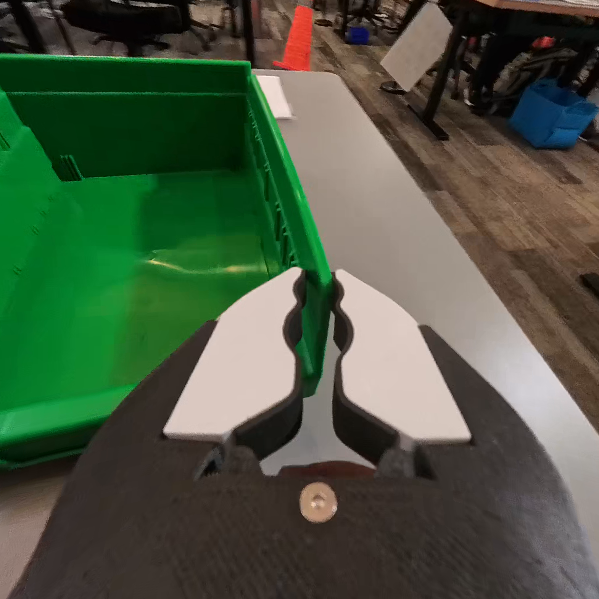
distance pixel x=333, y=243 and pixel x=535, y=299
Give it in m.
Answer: approx. 1.271 m
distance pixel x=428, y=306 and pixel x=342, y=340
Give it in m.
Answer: approx. 0.167 m
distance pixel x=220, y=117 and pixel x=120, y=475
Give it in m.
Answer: approx. 0.327 m
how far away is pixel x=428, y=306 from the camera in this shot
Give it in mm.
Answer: approx. 244 mm
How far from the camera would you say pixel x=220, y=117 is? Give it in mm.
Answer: approx. 304 mm
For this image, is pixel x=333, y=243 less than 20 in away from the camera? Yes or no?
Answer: yes
